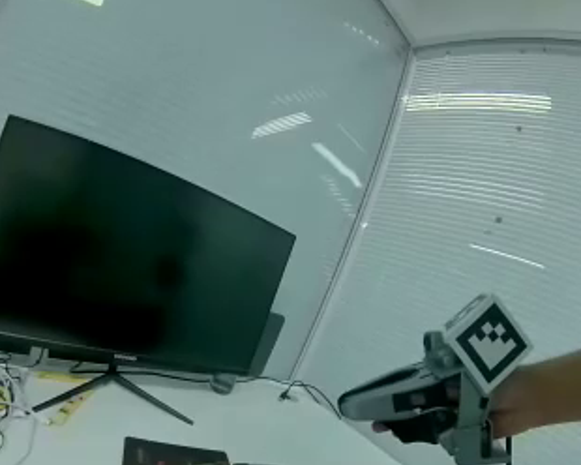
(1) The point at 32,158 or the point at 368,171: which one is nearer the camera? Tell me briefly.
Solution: Closer: the point at 32,158
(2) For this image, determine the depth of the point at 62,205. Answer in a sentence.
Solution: The point at 62,205 sits about 0.381 m away.
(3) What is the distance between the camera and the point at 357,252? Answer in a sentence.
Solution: I'd say 1.159 m.
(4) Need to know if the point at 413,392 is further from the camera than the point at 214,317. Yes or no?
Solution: no
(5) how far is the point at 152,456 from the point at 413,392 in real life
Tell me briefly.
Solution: Roughly 0.415 m in a straight line.
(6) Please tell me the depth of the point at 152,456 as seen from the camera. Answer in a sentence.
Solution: It's roughly 0.326 m from the lens.
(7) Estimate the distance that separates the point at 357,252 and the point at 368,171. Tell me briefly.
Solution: Looks like 0.334 m.
